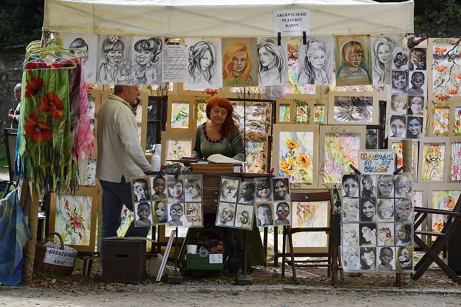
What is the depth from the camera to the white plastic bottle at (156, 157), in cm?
1102.3
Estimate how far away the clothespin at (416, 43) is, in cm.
1039.8
